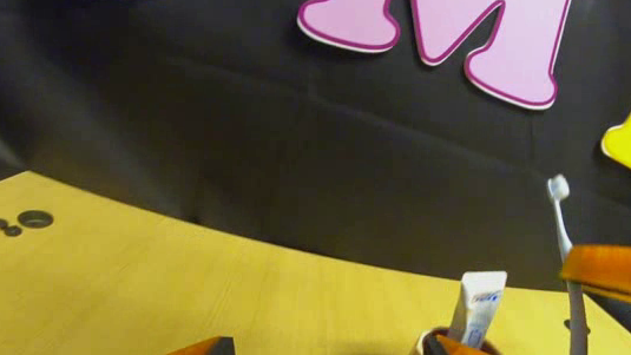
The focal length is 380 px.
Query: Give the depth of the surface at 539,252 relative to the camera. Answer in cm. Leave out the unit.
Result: 53.2
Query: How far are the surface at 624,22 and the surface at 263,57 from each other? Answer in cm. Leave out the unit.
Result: 53.2
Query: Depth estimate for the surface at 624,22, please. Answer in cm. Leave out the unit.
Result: 37.6
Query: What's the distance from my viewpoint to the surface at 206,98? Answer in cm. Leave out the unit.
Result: 45.6
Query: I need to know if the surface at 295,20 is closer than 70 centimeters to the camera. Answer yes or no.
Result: Yes
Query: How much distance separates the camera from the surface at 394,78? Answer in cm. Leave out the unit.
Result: 44.1
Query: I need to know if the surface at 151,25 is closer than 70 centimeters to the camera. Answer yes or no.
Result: Yes
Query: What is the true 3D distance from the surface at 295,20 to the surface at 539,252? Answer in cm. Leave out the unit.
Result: 54.0
